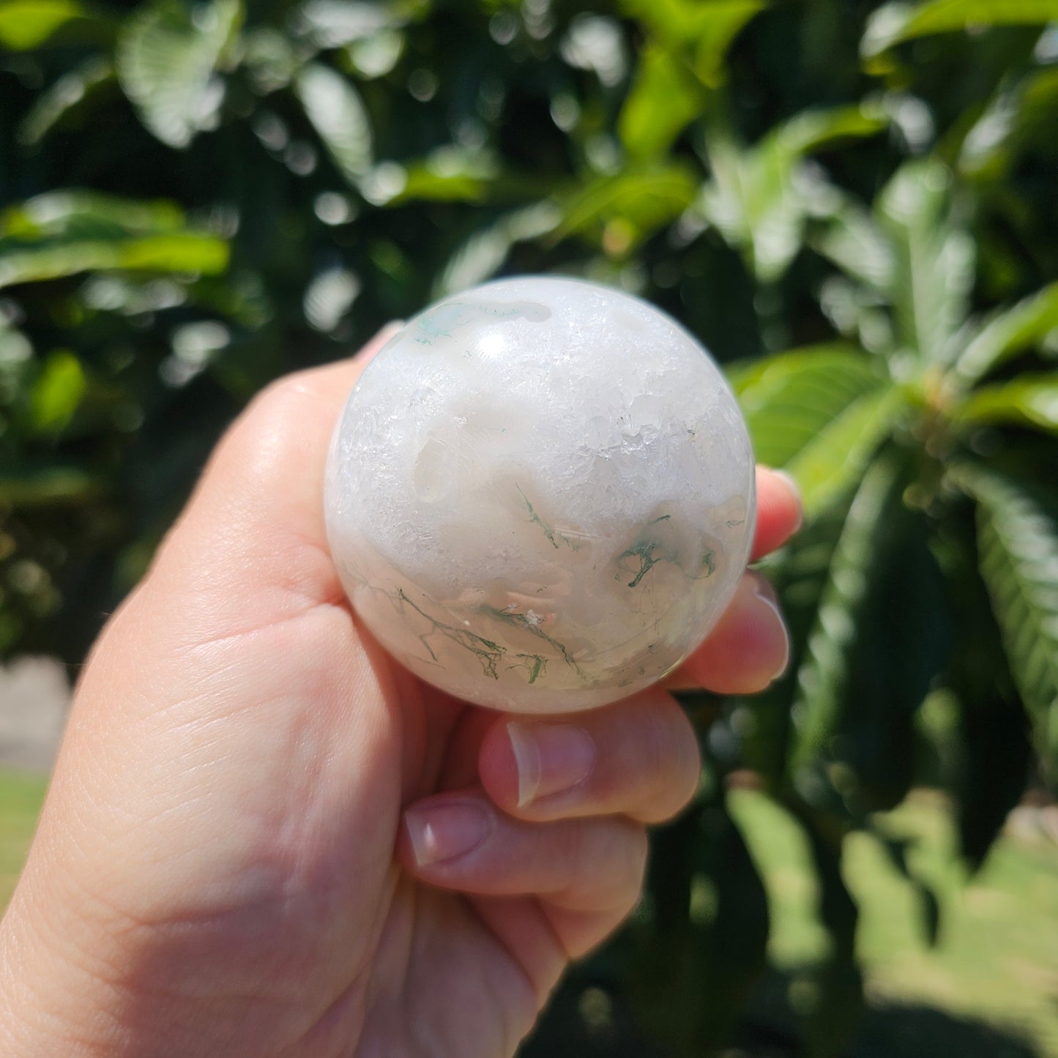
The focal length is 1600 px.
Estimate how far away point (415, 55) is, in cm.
91.2
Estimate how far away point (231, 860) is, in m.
0.59
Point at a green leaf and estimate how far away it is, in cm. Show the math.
Location: (867, 646)
Edge pixels: (844, 810), (901, 455)
Span in the image = sqrt((901 - 844)^2 + (810 - 455)^2) = 360 px
Physical span: about 17.2 cm
Depth = focal length * physical span / span in the image = 1600 * 17.2 / 360 = 76.4 cm
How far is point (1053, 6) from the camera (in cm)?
73.8
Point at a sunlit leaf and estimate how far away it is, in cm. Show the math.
Location: (838, 620)
Edge pixels: (796, 779), (882, 458)
Span in the image = sqrt((882 - 796)^2 + (779 - 458)^2) = 332 px
Physical span: about 15.3 cm
Depth = focal length * physical span / span in the image = 1600 * 15.3 / 332 = 73.7 cm
